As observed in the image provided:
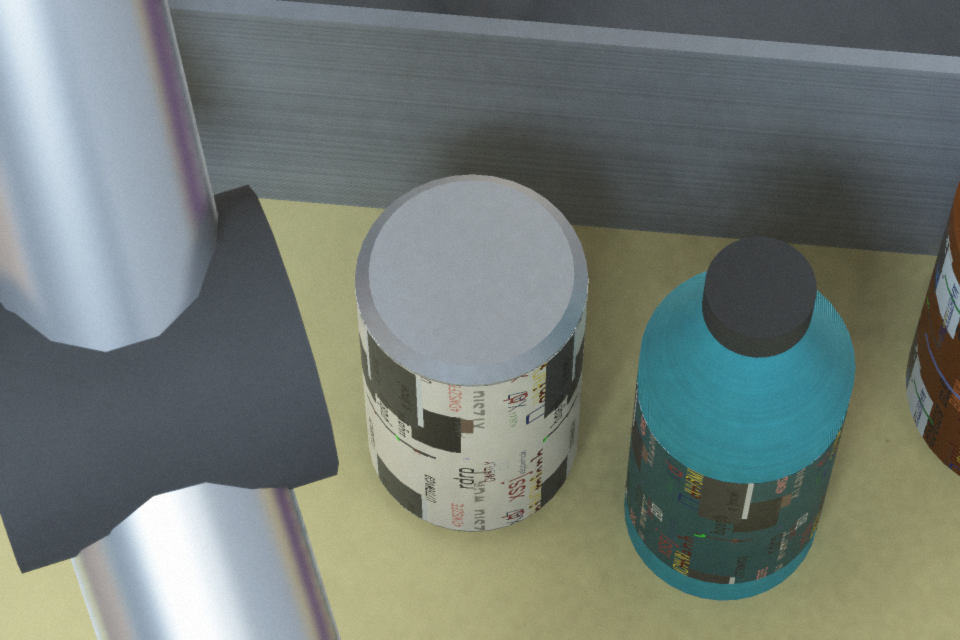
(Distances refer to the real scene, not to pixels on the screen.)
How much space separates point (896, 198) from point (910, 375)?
0.056 m

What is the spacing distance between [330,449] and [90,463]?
0.141ft

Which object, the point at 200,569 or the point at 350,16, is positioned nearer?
the point at 200,569

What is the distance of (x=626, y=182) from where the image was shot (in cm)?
103.3

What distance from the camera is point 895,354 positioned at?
104.5 centimetres

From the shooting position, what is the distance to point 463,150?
40.31 inches

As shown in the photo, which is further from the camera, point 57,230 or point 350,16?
point 350,16

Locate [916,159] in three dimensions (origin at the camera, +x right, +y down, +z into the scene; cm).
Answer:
(13.4, -4.9, 100.1)

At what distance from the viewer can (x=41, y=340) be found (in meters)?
0.560

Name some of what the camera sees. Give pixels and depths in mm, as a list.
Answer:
- bottle (736, 422): 899 mm

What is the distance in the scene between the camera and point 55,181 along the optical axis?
0.543 metres

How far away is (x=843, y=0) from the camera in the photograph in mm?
1095

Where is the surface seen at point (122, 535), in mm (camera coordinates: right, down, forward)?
(-63, 38, 572)

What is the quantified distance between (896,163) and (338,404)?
0.627 feet

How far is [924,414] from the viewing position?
1.014 m

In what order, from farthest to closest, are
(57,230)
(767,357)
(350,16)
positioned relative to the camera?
1. (350,16)
2. (767,357)
3. (57,230)

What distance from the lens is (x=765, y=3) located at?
3.593ft

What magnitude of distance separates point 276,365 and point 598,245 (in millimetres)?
505
